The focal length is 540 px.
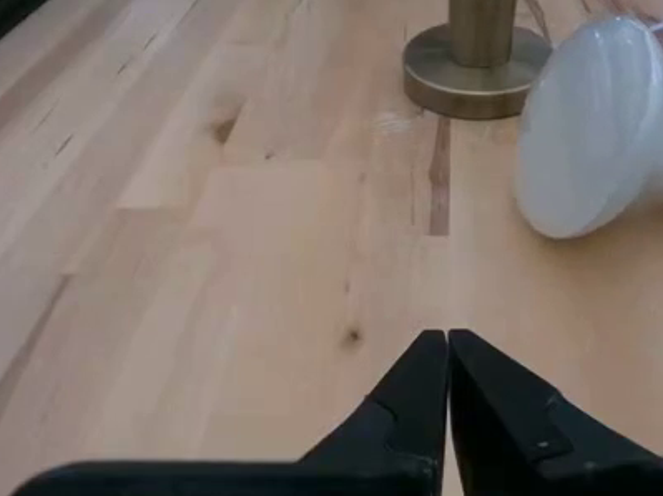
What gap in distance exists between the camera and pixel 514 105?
1.029 feet

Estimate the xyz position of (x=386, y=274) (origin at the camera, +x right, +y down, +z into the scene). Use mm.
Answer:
(25, 12, 244)

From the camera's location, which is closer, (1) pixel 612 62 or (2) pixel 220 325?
(1) pixel 612 62

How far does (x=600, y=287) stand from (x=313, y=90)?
8.86 inches

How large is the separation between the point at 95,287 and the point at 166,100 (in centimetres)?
16.0

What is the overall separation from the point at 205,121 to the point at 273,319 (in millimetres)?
167

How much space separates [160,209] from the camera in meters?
0.296

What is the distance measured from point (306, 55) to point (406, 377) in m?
0.353

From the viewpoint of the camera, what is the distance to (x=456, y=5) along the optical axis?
313mm

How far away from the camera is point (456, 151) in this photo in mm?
299

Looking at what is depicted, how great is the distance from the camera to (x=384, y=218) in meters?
0.270

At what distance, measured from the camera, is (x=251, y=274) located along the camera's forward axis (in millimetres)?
255

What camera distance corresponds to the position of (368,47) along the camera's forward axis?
395 mm

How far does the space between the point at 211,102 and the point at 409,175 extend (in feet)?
0.497

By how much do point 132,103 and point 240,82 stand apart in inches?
2.81

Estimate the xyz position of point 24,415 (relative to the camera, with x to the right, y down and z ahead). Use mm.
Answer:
(-117, 65, 221)

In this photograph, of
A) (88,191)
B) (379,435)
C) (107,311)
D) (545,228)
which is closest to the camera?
(379,435)

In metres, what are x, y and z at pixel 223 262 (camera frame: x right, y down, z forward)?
(-0.050, 0.007, 0.263)

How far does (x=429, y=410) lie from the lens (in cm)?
6.9

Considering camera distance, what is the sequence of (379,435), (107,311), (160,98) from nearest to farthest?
(379,435) → (107,311) → (160,98)

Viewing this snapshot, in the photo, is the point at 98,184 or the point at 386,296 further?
the point at 98,184

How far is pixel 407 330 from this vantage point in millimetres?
221

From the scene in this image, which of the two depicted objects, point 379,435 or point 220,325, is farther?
point 220,325
